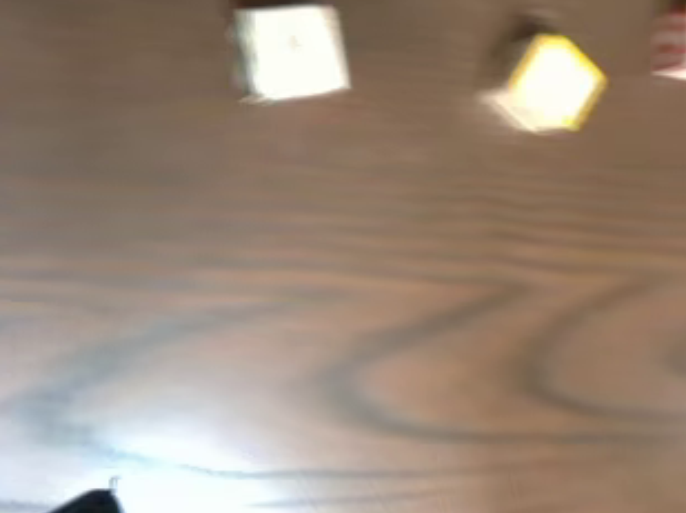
<question>How much jaw opening does the block located at 287,34 require, in inches? Tell me briefly.</question>
<answer>Close to 1.4 inches.</answer>
